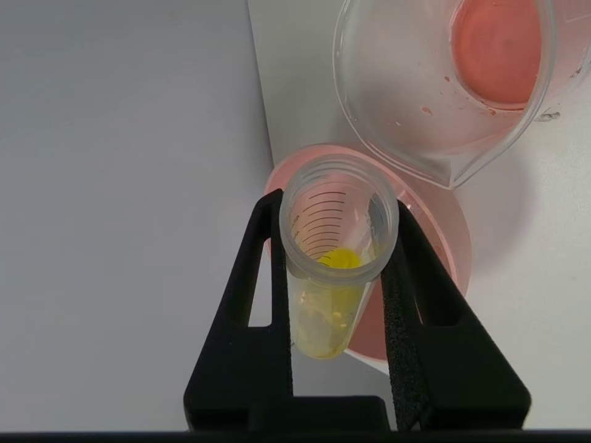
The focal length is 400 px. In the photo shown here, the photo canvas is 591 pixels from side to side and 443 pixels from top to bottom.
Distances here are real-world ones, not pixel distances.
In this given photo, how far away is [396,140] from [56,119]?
202 millimetres

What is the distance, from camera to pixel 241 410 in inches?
2.55

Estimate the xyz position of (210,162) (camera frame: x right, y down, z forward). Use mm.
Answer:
(-70, -49, 326)

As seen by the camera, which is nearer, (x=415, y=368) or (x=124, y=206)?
(x=415, y=368)

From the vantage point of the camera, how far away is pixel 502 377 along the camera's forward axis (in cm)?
6.6

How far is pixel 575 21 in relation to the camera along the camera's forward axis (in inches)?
7.38

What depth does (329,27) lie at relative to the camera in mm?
280

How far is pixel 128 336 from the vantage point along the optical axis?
0.30 metres

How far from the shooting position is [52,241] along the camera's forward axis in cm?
25.3

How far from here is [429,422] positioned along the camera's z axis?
6.5cm

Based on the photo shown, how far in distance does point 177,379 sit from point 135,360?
0.05m

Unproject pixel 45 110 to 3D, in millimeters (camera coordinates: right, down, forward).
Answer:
(-149, -66, 235)

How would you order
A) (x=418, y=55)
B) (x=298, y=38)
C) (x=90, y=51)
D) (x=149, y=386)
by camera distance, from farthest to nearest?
(x=149, y=386), (x=298, y=38), (x=90, y=51), (x=418, y=55)

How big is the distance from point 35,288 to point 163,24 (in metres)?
0.20

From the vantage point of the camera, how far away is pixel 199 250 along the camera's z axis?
336mm

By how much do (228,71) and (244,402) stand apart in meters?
0.30

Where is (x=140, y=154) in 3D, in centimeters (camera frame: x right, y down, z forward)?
(-11.0, -4.8, 28.2)

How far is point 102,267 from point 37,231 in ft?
0.16

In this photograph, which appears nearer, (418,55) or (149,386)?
(418,55)

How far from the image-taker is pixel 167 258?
1.035ft

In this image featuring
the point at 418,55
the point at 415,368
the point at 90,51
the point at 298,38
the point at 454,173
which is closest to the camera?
the point at 415,368

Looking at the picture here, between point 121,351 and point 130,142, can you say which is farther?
point 121,351

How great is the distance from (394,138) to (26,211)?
21.9 centimetres
